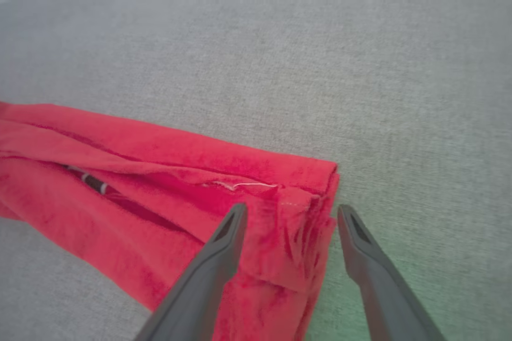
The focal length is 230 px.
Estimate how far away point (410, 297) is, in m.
0.063
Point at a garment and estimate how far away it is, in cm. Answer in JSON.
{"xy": [128, 156], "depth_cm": 15.5}
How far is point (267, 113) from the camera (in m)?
0.168
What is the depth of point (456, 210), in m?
0.131
